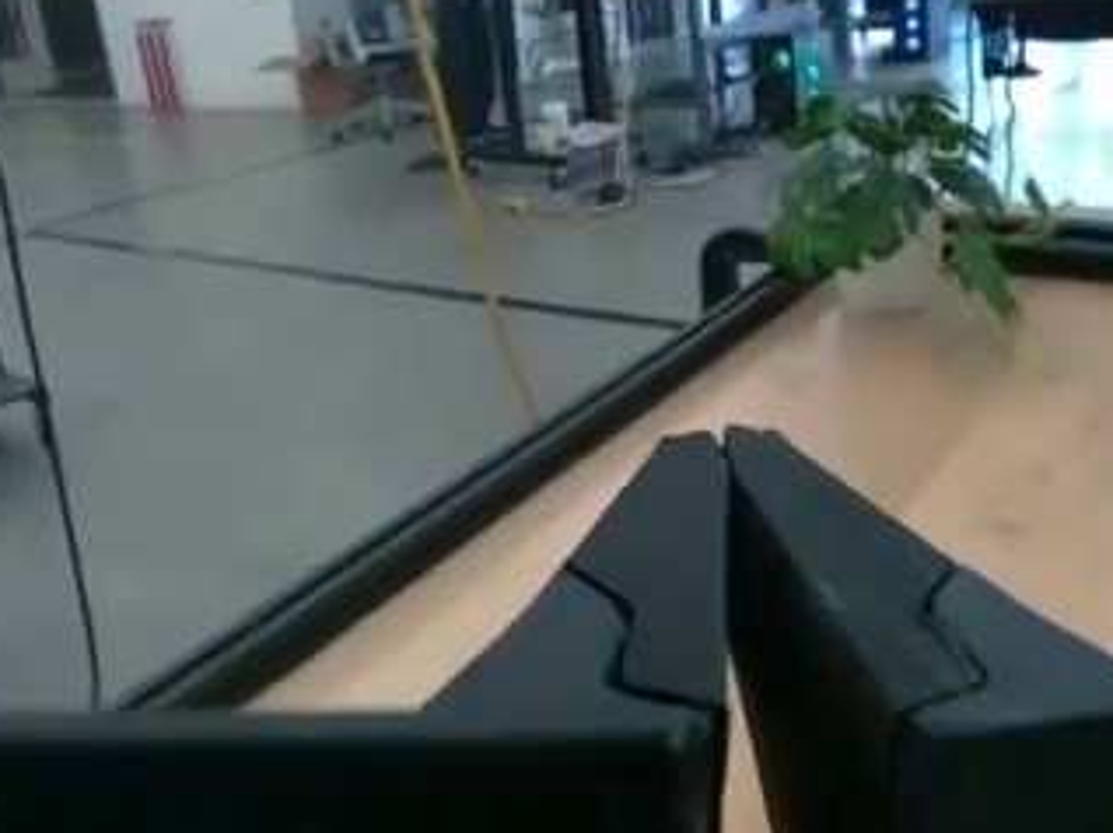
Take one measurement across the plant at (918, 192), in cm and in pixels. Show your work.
Physical size ~ 16.0 cm
Endpoints: (800, 164), (1049, 224)
Size in the image = sqrt((1049 - 800)**2 + (224 - 164)**2) = 256 px
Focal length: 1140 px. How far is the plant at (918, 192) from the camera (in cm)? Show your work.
Distance = focal length * physical size / size in the image = 1140 * 16.0 / 256 = 71.2 cm
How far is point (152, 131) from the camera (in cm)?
485.4
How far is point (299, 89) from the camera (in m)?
5.075
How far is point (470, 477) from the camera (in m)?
0.503
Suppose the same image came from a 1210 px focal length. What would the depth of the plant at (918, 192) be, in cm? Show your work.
Distance = focal length * physical size / size in the image = 1210 * 16.0 / 256 = 75.6 cm
